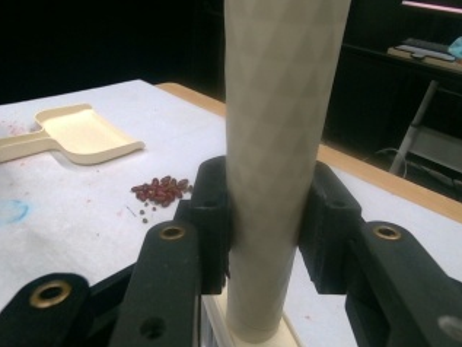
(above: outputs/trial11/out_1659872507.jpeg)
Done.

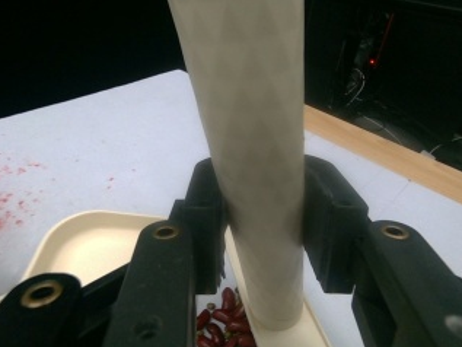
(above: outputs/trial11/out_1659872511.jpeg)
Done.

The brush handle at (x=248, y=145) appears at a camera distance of 3 inches.
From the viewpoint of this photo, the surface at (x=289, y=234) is 4 inches away.
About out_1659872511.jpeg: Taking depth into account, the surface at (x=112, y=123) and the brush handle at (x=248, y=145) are 14 inches apart.
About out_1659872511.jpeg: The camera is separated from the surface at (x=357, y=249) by 3 inches.
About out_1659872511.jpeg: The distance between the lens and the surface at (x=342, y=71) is 64 inches.
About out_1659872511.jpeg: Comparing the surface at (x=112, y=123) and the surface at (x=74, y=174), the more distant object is the surface at (x=112, y=123).
